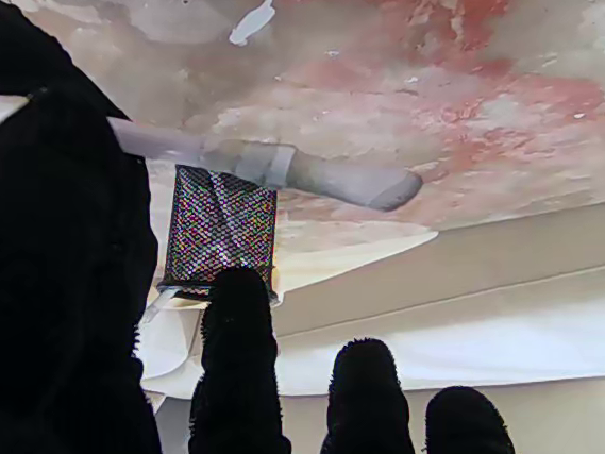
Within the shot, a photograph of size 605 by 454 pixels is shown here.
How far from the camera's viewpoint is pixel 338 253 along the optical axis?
66.1 cm

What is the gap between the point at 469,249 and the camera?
53.7cm

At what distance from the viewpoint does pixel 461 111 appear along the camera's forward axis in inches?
13.81

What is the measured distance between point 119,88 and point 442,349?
346 millimetres

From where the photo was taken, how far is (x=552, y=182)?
1.533ft

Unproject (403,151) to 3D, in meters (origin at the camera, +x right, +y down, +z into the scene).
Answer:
(0.067, -0.052, 0.408)

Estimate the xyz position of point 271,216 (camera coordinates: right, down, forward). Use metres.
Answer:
(-0.025, -0.009, 0.460)

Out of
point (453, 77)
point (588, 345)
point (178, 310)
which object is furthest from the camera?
point (178, 310)

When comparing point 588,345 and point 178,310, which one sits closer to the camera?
point 588,345

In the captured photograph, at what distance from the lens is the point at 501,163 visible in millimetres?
429

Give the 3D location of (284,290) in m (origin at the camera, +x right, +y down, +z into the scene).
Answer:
(-0.025, 0.080, 0.746)

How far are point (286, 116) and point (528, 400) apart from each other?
0.306 m

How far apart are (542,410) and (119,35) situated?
16.42 inches

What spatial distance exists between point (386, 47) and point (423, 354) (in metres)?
0.318

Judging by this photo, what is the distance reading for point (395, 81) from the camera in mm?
314

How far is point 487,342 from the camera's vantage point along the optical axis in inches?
19.54

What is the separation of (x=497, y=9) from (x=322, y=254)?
0.445 metres

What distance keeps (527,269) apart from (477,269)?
0.040 metres

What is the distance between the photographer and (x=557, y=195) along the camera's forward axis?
49.2cm

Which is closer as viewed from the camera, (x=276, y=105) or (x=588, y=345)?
(x=276, y=105)

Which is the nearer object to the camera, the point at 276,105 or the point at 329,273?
the point at 276,105

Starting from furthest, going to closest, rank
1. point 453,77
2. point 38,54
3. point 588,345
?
1. point 588,345
2. point 453,77
3. point 38,54

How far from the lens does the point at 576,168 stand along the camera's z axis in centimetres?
43.9
